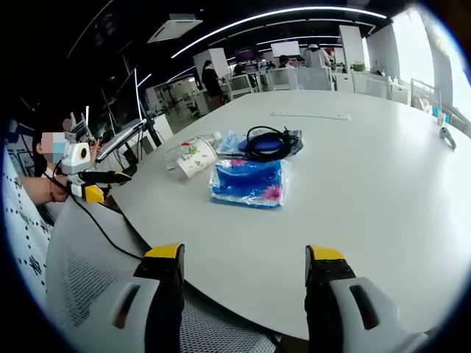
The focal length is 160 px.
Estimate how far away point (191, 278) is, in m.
0.169
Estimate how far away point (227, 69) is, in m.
4.390
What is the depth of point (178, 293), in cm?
6.4
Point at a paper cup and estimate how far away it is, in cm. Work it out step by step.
Position in the image: (200, 156)
Edges: (181, 169), (211, 146)
Span in the image = √((211 - 181)² + (169 - 146)²) = 38 px
Actual span ≈ 8.5 cm
Depth = focal length · actual span / span in the image = 160 · 8.5 / 38 = 35.8 cm
